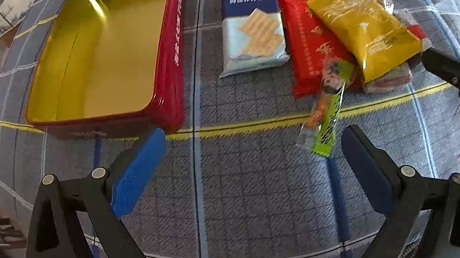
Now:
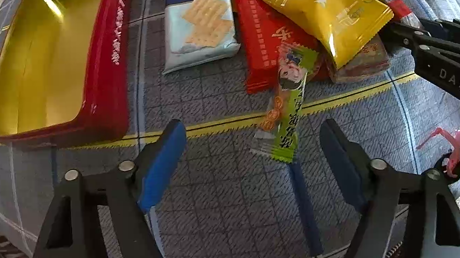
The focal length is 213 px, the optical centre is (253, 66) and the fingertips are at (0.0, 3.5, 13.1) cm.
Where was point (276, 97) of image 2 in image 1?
[319, 101]
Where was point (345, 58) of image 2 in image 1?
[377, 74]
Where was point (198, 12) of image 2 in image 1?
[253, 26]
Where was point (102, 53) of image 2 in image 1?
[168, 54]
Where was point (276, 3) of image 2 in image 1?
[327, 21]
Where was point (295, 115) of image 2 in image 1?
[335, 116]
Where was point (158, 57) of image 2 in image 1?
[214, 62]
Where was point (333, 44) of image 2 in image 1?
[366, 61]
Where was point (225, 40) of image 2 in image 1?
[277, 51]
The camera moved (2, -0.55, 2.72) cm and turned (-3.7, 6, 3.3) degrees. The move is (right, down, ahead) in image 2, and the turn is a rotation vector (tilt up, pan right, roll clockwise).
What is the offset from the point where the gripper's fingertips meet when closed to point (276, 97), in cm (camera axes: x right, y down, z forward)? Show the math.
Same point in image 1: (319, 101)
Lens distortion: too large to triangulate
Depth by eye ≈ 13.1 cm
Right of the camera = (x − centre x) × depth ÷ focal length = (276 − 253) × 13.1 ÷ 213 = 1.4 cm
Down from the camera = (y − centre y) × depth ÷ focal length = (97 − 66) × 13.1 ÷ 213 = 1.9 cm
Offset = (right, down, depth) − fingertips = (1.4, 1.9, 13.1) − (0.0, 3.5, 13.1) = (1.4, -1.6, 0.0) cm
If I closed now, would that point be between the fingertips? maybe
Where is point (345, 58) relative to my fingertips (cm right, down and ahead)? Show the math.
Same point in image 1: (377, 74)
Lens distortion: too large to triangulate
Depth by eye ≈ 12.9 cm
Right of the camera ≈ 6.0 cm
Down from the camera ≈ -0.5 cm
Offset = (right, down, depth) − fingertips = (6.0, -0.5, 12.9) − (0.0, 3.5, 13.1) = (6.0, -4.0, -0.2) cm
If I closed now, would that point be between the fingertips? no
